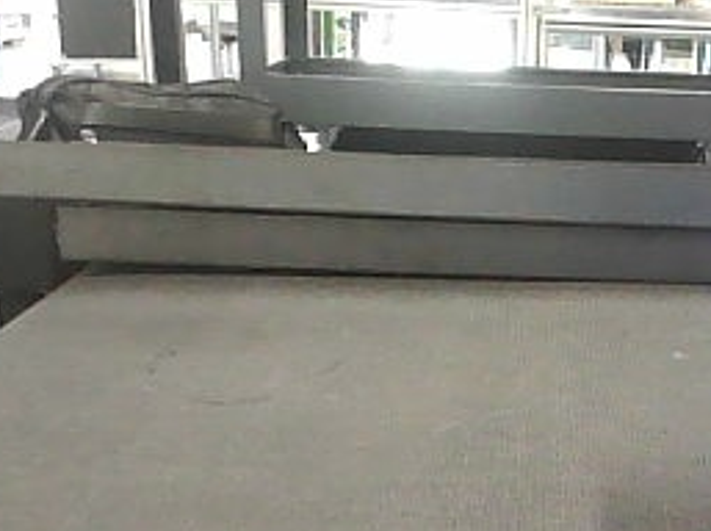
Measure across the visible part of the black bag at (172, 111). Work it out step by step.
Real size ≈ 24.4 cm
Edge pixels: (17, 106), (280, 115)
Apparent size = √((280 - 17)² + (115 - 106)²) = 263 px
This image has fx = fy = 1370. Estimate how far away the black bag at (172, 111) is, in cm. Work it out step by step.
Distance = focal length × real size / apparent size = 1370 × 24.4 / 263 = 127.1 cm
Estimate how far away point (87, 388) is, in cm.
73.7
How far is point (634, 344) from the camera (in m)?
0.830
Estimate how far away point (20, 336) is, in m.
0.823
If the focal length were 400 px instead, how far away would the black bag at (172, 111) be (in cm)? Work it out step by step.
Distance = focal length × real size / apparent size = 400 × 24.4 / 263 = 37.1 cm
